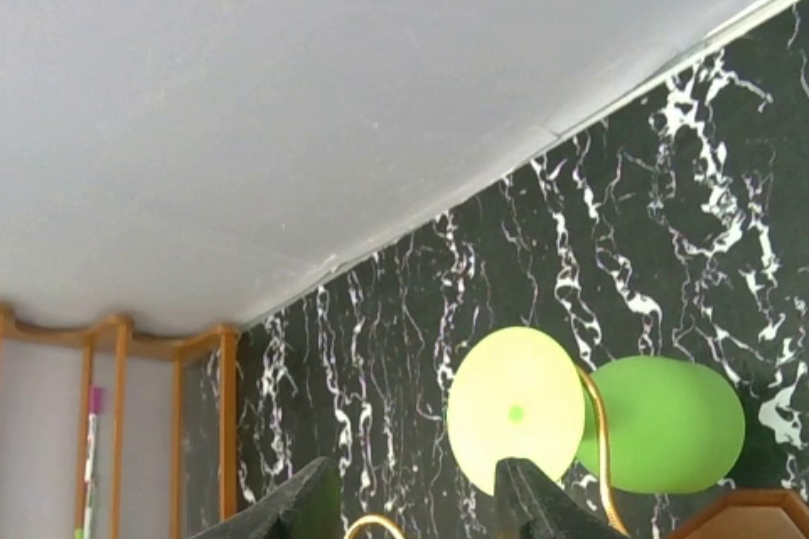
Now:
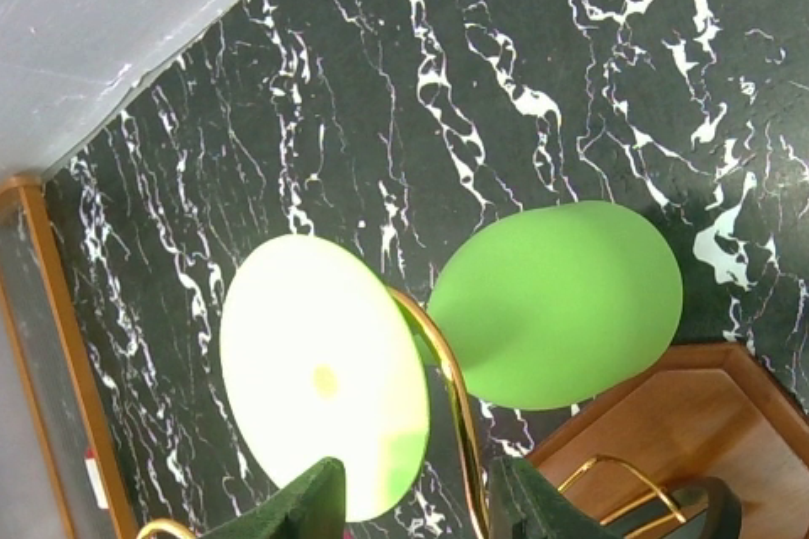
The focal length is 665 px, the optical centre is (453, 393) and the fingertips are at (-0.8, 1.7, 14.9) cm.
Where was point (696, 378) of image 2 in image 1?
[758, 514]
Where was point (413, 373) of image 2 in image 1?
[577, 409]
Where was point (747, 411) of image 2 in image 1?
out of view
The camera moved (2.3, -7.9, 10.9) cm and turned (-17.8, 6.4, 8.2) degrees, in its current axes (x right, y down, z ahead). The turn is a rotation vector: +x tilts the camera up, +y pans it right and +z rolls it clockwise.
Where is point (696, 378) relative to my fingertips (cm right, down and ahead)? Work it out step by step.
Same point in image 1: (758, 514)
Lens distortion: small
Corrected for the turn = (758, 514) rotated by (17.8, -6.4, -8.2) degrees = (671, 268)
Parallax in y = 268 − 378 = -110 px
Pixels from centre = 268 − 393 = -125 px
Depth = (focal length × move down − pixels from centre × move ahead) / parallax = (665 × (-7.9) − (-125) × 10.9) / (-110) = (-5253.5 − (-1362.5)) / (-110) = -3891 / (-110) = 35.4 cm
Right of the camera = (x − centre x) × depth / focal length = (696 − 453) × 35.4 / 665 = 12.9 cm
Down from the camera = (y − centre y) × depth / focal length = (378 − 393) × 35.4 / 665 = -0.8 cm
Offset = (right, down, depth) − fingertips = (12.9, -0.8, 35.4) − (-0.8, 1.7, 14.9) = (13.7, -2.5, 20.5) cm
Between the fingers? no
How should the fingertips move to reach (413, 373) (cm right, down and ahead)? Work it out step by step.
Same point in image 1: (577, 409)
Lens distortion: small
Corrected for the turn = (577, 409) rotated by (17.8, -6.4, -8.2) degrees = (491, 185)
Parallax in y = 185 − 373 = -188 px
Pixels from centre = 185 − 393 = -208 px
Depth = (focal length × move down − pixels from centre × move ahead) / parallax = (665 × (-7.9) − (-208) × 10.9) / (-188) = (-5253.5 − (-2267.2)) / (-188) = -2986.3 / (-188) = 15.9 cm
Right of the camera = (x − centre x) × depth / focal length = (413 − 453) × 15.9 / 665 = -1.0 cm
Down from the camera = (y − centre y) × depth / focal length = (373 − 393) × 15.9 / 665 = -0.5 cm
Offset = (right, down, depth) − fingertips = (-1.0, -0.5, 15.9) − (-0.8, 1.7, 14.9) = (-0.2, -2.2, 1.0) cm
Between the fingers? no
